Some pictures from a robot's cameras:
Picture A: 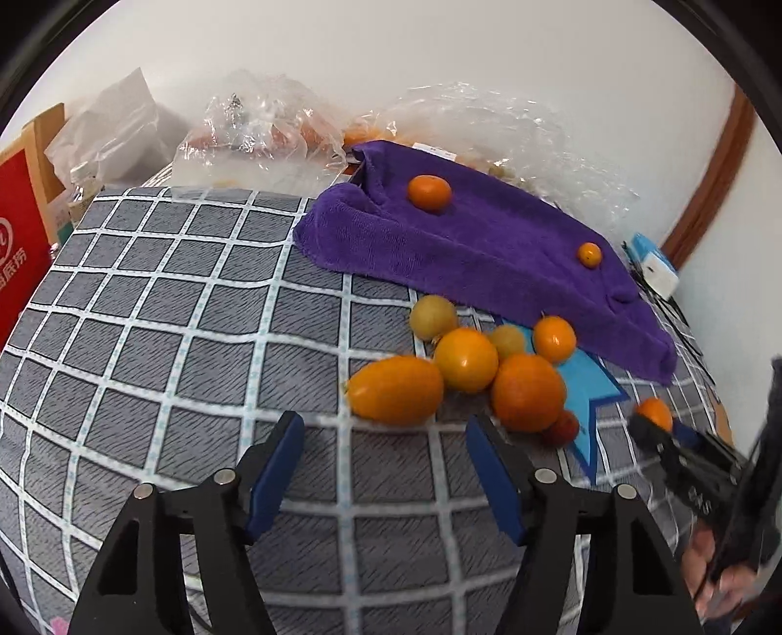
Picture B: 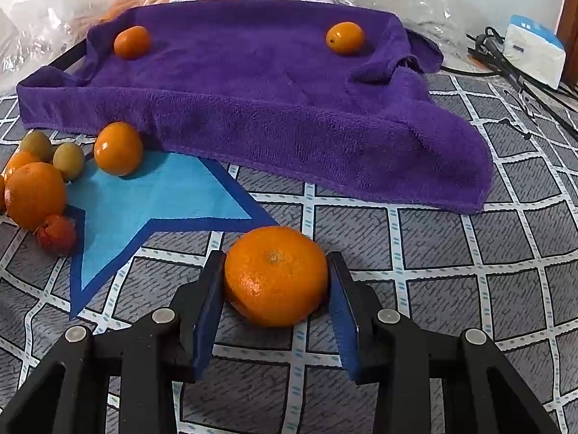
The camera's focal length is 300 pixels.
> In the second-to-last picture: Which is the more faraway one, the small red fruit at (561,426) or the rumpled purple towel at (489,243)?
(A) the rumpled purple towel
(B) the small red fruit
(A)
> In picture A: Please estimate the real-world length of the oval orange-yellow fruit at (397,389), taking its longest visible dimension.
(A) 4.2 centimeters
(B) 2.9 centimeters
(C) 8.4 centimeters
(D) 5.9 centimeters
(A)
